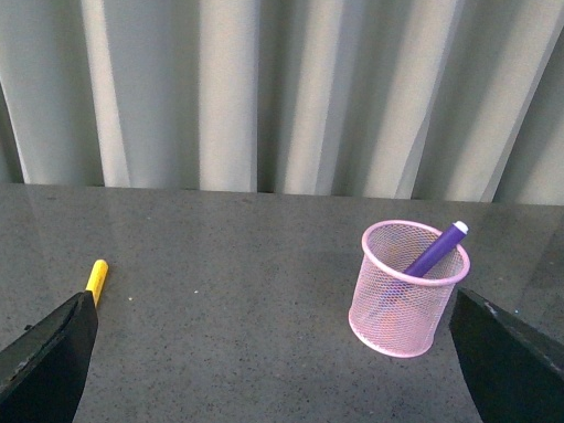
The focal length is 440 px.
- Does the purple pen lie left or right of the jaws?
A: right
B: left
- A
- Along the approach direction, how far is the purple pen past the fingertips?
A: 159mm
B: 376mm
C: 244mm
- C
